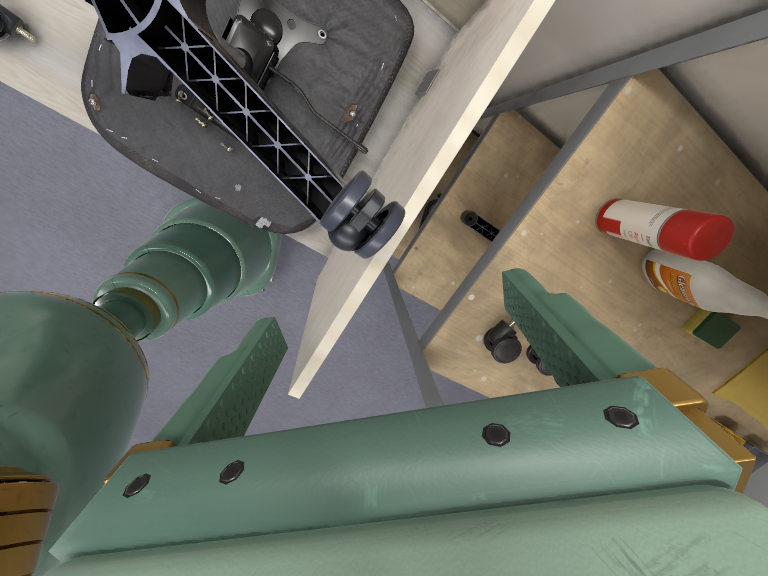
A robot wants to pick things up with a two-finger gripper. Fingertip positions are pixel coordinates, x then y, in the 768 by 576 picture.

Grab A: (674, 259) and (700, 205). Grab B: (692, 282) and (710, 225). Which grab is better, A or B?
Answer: A

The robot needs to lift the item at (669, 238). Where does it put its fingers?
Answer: [[672, 261], [705, 204]]

